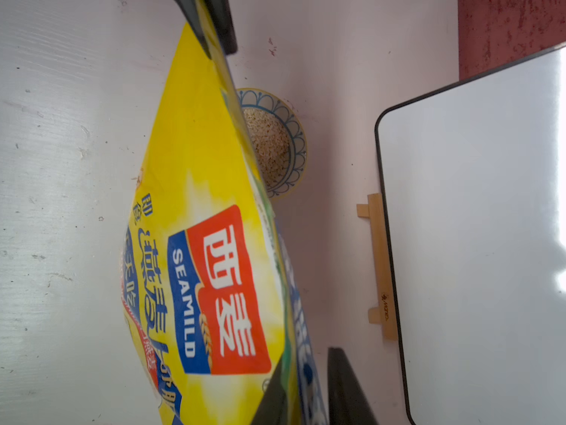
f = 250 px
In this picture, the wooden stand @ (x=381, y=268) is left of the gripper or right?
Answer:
Right.
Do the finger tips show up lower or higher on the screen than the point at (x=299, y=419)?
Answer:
Higher.
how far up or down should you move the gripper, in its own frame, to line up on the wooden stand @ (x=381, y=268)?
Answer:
12.5 cm down.
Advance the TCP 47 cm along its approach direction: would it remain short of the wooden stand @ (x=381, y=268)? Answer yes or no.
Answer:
No.
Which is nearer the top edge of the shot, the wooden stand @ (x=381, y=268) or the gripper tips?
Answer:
The wooden stand @ (x=381, y=268).
